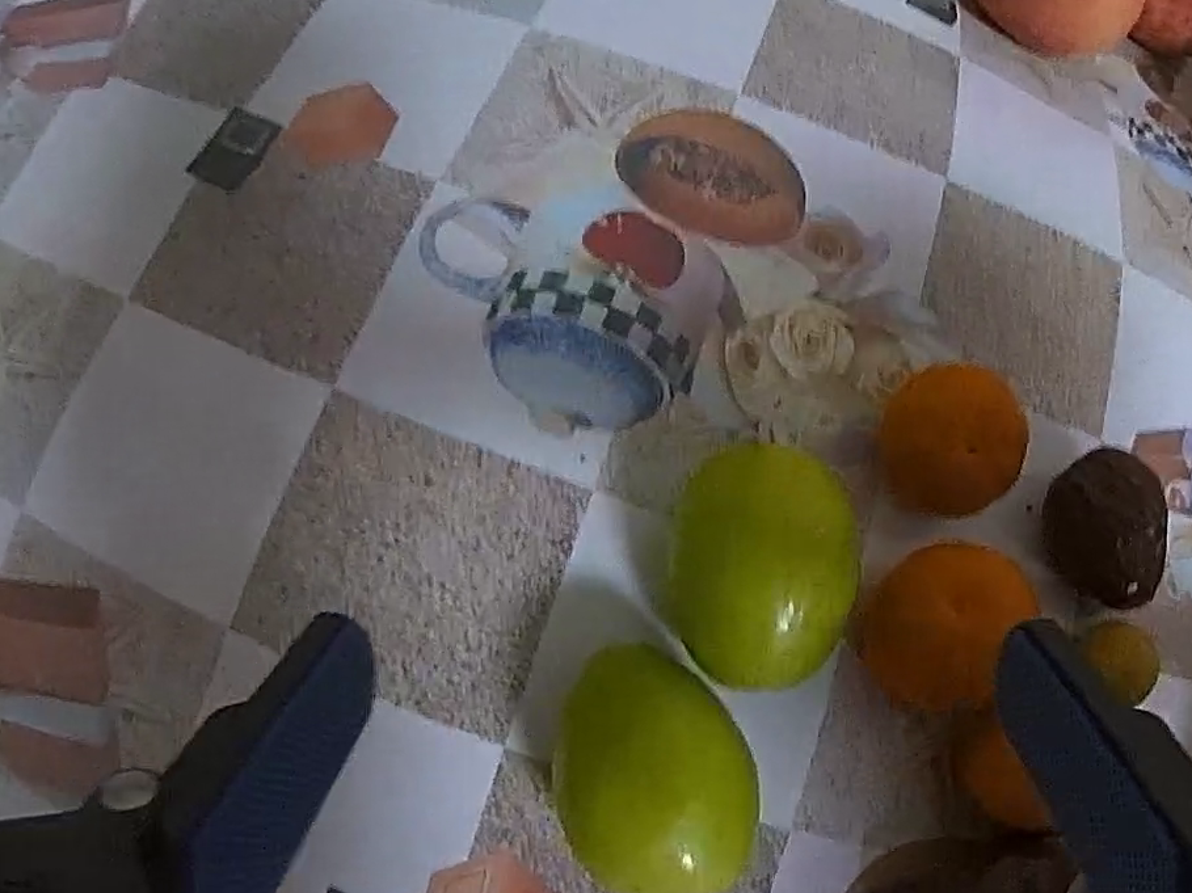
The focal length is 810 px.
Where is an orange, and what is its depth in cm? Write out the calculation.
Location: (953, 436)
Opposite edges: (953, 362), (953, 515)
Size in the image = 515 - 362 = 153 px
True size ≈ 3.6 cm
Depth = focal length × true size / size in the image = 810 × 3.6 / 153 = 19.1 cm
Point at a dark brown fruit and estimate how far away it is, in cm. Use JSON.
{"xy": [1107, 518], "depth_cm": 17.5}
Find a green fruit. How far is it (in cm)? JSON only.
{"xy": [655, 784], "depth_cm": 13.0}
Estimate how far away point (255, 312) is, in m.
0.179
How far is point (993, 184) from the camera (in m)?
0.232
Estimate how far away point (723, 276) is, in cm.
20.7
